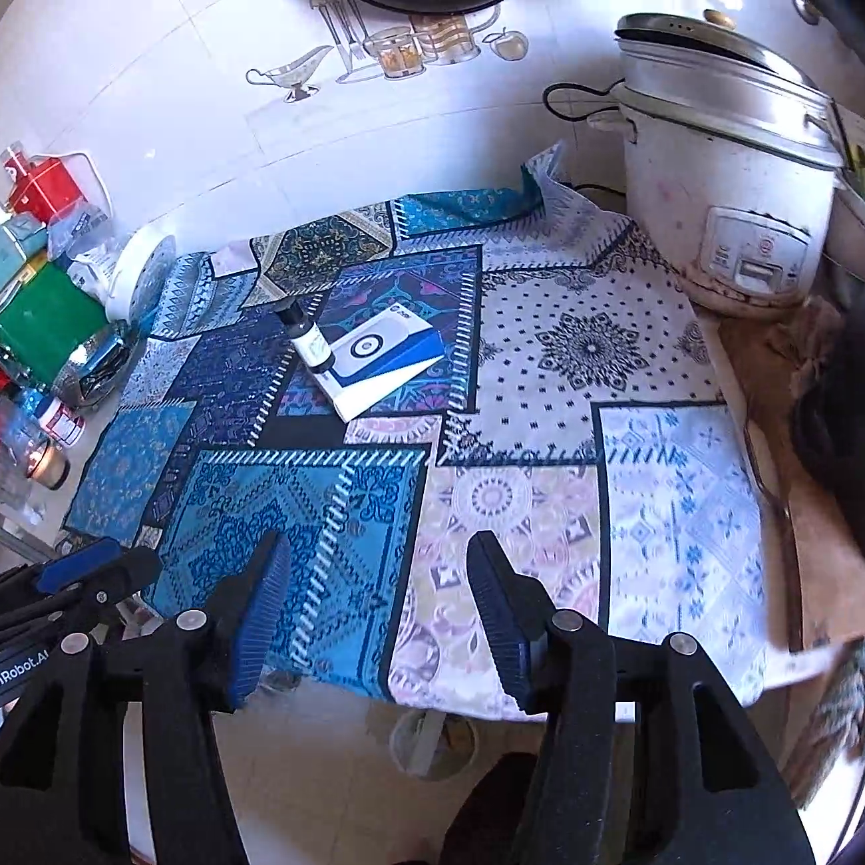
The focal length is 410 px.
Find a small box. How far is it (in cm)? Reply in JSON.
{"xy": [395, 343], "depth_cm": 35.5}
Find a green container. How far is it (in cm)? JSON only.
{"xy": [48, 319], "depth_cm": 52.7}
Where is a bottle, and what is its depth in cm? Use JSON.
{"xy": [303, 331], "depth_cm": 32.8}
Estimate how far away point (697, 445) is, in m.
0.24
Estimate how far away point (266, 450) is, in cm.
37.8
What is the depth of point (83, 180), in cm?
51.6
